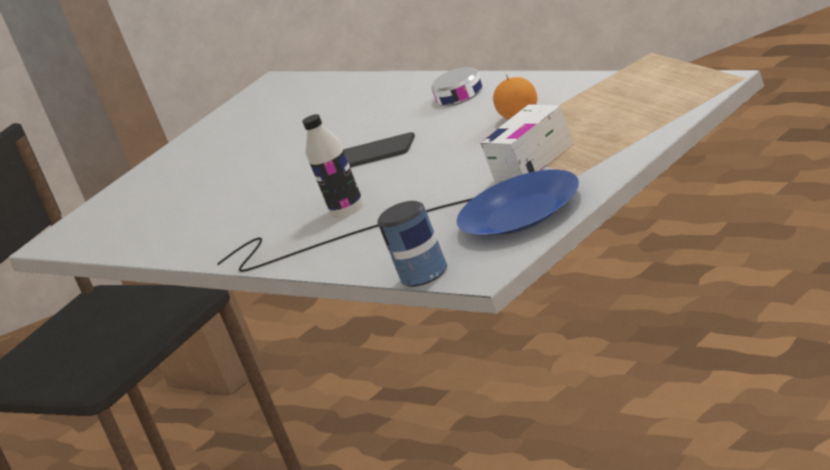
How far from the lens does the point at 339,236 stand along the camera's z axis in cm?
427.2

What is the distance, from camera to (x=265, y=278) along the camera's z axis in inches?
166.88

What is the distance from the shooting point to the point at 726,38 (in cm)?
683.1

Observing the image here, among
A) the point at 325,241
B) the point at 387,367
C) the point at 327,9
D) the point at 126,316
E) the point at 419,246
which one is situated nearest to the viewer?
the point at 419,246

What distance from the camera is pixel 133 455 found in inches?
233.44

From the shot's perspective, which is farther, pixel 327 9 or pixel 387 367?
pixel 327 9

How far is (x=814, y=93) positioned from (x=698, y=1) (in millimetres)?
531

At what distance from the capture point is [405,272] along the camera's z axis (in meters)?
3.996

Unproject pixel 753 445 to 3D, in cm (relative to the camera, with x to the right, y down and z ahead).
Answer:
(62.9, 39.1, 502.4)

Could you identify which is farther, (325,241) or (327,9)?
(327,9)

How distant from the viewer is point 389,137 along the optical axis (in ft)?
14.998

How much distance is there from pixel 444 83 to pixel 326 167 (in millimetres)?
401

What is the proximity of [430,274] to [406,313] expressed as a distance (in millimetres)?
2097

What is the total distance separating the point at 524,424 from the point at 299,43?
1601 mm

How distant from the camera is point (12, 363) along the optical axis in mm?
5402

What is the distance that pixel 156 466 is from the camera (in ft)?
19.164

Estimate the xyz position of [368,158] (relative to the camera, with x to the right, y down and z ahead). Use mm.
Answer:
(-78, -129, 4520)
